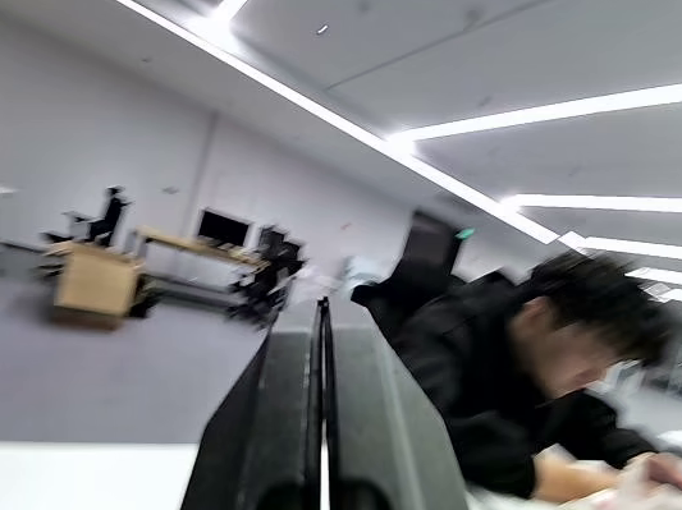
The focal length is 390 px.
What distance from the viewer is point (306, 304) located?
3.46 inches

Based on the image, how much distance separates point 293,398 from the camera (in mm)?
64

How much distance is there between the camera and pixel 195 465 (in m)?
0.062

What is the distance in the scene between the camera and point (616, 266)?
59.7 cm

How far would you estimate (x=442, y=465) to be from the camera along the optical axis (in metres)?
0.058

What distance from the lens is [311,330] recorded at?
0.078 m
